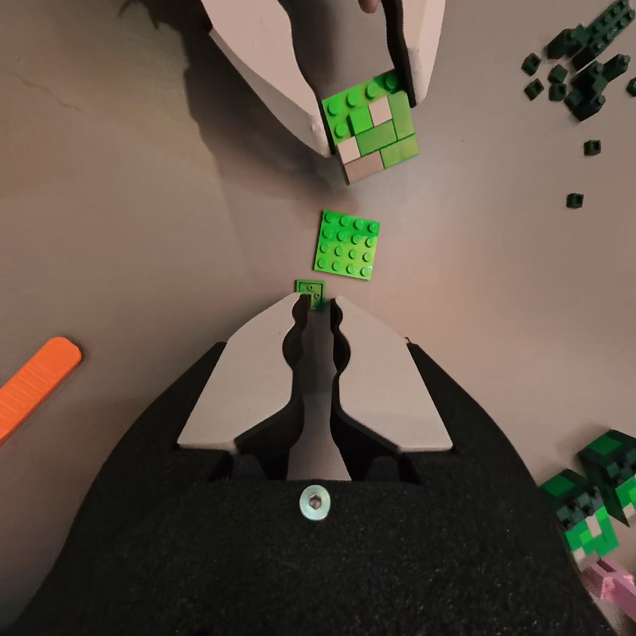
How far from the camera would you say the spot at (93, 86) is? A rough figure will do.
5 inches
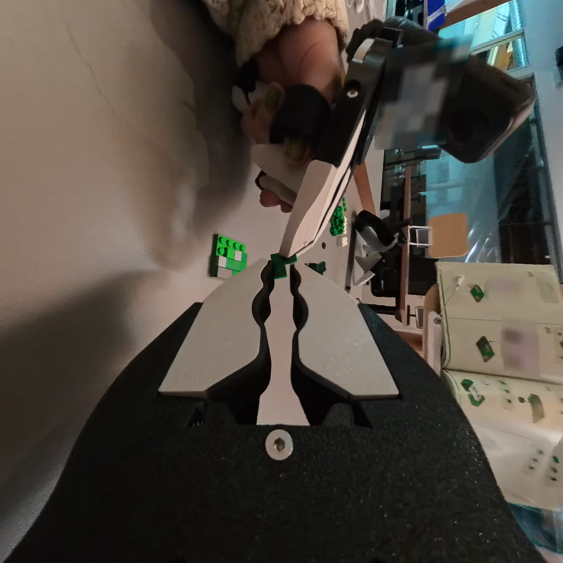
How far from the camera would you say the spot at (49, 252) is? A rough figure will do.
4 inches
